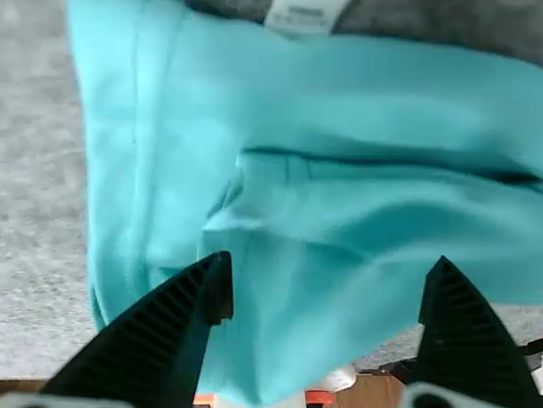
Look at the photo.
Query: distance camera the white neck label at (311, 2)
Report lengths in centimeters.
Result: Around 9.1 cm.
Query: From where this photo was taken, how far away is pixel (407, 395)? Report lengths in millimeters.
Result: Around 78 mm.
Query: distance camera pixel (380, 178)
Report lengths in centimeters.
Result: Around 12.5 cm.
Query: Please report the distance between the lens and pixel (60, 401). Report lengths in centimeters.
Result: Around 7.4 cm.
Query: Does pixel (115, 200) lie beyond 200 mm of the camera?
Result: No.
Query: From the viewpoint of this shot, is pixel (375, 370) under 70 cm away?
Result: Yes.
